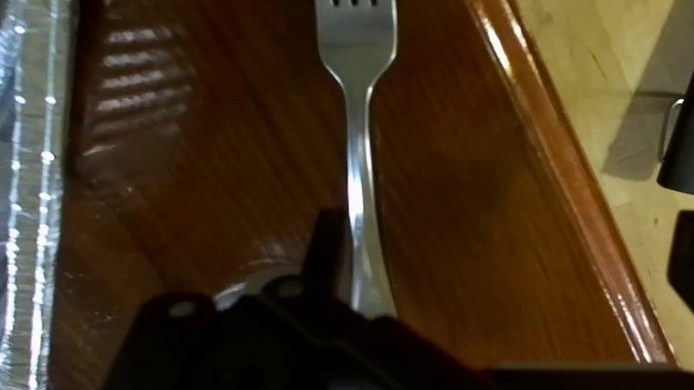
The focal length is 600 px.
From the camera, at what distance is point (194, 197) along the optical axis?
0.244 m

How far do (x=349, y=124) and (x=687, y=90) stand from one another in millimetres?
213

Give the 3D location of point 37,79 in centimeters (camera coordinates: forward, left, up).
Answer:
(15.6, 7.7, 2.9)

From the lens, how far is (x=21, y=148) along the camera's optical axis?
165mm

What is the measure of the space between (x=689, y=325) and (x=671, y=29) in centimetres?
20.3

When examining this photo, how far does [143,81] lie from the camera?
228 millimetres

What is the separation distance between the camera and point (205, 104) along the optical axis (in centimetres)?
22.6

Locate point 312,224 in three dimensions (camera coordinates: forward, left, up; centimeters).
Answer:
(23.9, 1.3, -1.2)

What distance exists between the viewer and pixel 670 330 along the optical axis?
402mm

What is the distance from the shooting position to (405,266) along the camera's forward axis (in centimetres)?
23.9

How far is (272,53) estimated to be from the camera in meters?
0.213

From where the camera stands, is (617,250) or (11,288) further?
(617,250)

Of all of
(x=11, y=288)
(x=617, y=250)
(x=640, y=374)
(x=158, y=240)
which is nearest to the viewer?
(x=640, y=374)

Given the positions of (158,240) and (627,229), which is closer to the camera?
(158,240)

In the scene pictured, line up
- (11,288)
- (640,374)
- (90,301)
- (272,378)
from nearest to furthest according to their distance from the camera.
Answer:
(640,374) < (272,378) < (11,288) < (90,301)

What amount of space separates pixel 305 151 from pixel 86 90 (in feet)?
0.283

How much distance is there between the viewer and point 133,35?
221mm

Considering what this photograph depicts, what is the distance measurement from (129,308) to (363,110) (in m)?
0.144

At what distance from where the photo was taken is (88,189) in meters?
0.252

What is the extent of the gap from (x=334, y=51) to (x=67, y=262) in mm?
154

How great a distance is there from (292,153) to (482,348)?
0.112 metres

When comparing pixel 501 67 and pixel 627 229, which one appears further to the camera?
pixel 627 229

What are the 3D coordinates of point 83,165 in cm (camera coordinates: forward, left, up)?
(24.8, 10.4, 1.2)
